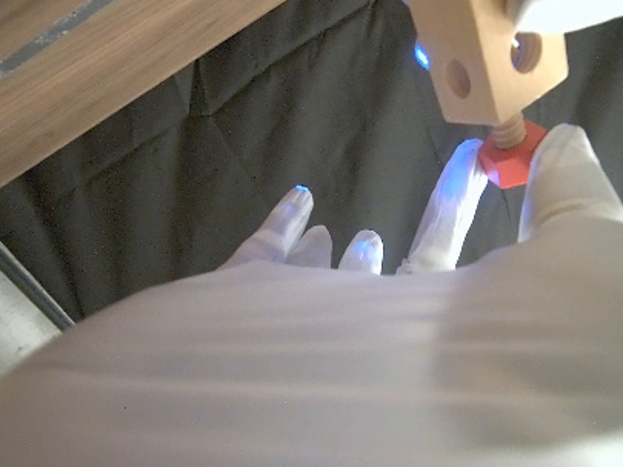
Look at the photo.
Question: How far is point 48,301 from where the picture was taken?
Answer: Point 48,301 sits about 635 millimetres away.

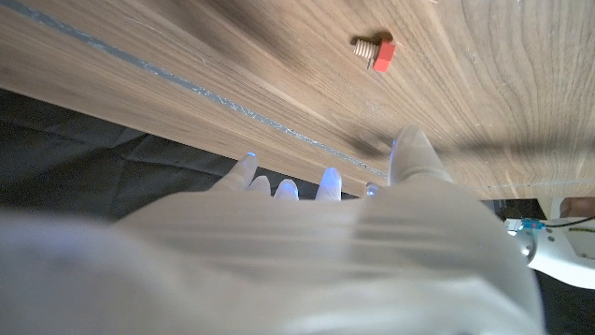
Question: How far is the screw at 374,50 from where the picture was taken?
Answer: The screw at 374,50 sits about 191 millimetres away.

